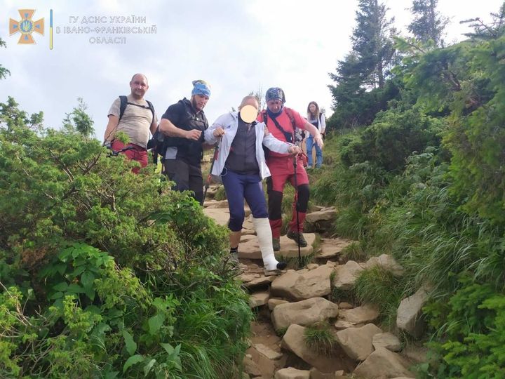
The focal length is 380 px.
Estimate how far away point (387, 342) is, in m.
3.250
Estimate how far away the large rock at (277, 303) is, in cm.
410.5
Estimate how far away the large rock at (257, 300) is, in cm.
419.5
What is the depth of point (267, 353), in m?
3.454
